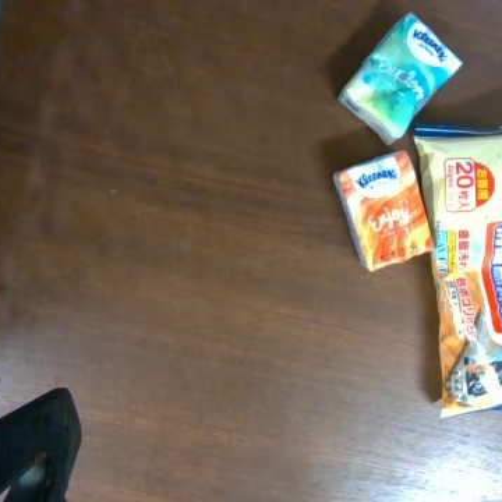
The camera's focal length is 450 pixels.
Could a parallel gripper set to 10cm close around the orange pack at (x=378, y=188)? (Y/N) Y
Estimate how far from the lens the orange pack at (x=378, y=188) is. 31.1cm
